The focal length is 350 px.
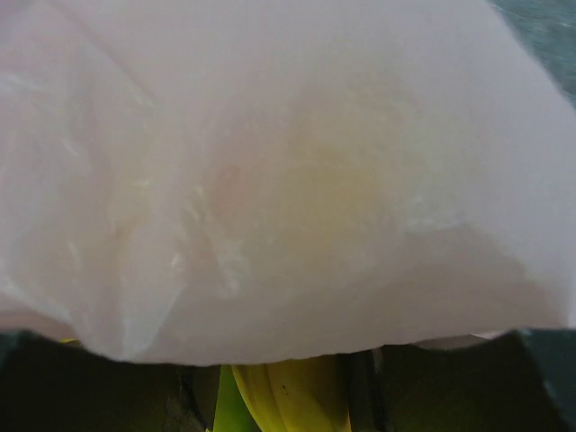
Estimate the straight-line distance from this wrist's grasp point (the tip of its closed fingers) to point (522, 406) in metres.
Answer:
0.117

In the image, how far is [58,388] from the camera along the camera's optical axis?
0.040 metres

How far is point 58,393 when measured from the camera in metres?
0.040

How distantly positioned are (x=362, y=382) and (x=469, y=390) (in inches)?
1.97

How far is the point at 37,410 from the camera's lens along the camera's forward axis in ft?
0.121

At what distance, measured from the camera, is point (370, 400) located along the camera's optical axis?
8.2cm

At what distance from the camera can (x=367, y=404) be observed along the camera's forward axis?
84 millimetres

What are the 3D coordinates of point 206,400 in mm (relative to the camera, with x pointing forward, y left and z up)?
(96, 22, -51)

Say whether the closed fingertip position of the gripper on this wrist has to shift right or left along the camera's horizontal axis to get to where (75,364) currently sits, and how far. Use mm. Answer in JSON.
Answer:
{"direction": "left", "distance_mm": 24}

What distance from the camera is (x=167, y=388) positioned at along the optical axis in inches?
2.59

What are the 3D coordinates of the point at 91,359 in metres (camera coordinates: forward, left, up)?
(0.043, 0.024, -0.018)

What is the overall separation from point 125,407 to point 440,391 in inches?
1.93

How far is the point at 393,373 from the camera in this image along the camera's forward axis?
0.064m

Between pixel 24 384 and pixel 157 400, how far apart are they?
3.1 centimetres

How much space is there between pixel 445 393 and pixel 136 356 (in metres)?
0.047

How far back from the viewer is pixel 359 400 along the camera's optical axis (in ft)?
0.305

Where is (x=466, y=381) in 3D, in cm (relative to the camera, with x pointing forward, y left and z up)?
(4.5, -2.3, -2.1)

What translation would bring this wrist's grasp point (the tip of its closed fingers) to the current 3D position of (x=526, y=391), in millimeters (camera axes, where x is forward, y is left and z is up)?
(-115, -26, 3)

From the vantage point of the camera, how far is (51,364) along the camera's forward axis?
3.9cm
